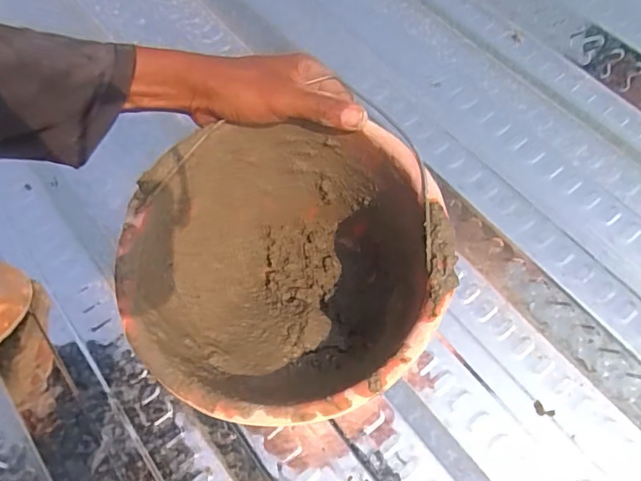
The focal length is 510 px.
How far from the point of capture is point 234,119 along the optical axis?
1.329ft

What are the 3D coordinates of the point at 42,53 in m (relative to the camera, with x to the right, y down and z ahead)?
(-0.184, -0.124, 0.348)

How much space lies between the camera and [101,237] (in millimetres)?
604

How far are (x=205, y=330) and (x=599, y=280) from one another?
38.8 centimetres

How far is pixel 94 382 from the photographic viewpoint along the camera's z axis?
54.4cm

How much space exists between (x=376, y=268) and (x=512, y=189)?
7.39 inches

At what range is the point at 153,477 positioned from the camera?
0.50 meters

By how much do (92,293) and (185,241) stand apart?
0.699 ft

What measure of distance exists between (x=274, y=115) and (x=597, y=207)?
366 millimetres

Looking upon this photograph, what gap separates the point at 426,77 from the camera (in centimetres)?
65.4

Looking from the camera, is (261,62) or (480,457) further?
(480,457)

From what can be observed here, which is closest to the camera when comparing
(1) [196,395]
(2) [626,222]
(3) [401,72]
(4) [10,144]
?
(1) [196,395]

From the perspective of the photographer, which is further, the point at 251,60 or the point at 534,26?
the point at 534,26

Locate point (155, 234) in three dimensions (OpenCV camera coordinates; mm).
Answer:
(-131, -5, 411)

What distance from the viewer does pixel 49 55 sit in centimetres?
35.0

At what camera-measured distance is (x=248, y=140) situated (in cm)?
43.8

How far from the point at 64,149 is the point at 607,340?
1.656 feet

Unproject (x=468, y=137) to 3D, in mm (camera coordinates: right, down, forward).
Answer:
(171, -119, 589)

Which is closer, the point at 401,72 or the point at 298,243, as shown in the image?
the point at 298,243

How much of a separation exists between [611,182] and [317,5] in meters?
0.45

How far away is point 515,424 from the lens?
1.614 feet

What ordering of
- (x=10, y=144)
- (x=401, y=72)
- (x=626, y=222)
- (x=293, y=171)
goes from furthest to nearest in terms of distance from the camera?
(x=401, y=72) > (x=626, y=222) > (x=293, y=171) > (x=10, y=144)

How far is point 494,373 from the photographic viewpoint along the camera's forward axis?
51.4cm
